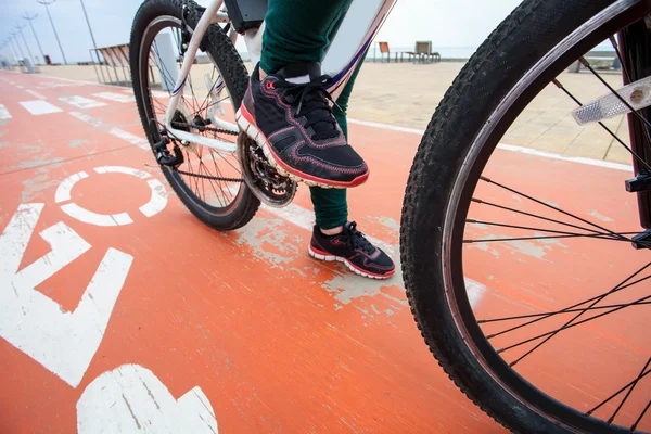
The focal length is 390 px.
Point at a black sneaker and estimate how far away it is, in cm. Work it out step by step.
Pixel: (300, 127)
Endpoints: (254, 69), (347, 187)
Size in pixels = sqrt((347 - 254)**2 + (187 - 69)**2) = 150 px
Physical size ~ 25.6 cm
Distance from the camera = focal length * physical size / size in pixels = 390 * 25.6 / 150 = 66.6 cm
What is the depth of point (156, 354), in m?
0.72
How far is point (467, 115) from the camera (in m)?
0.47
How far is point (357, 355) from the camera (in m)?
0.72
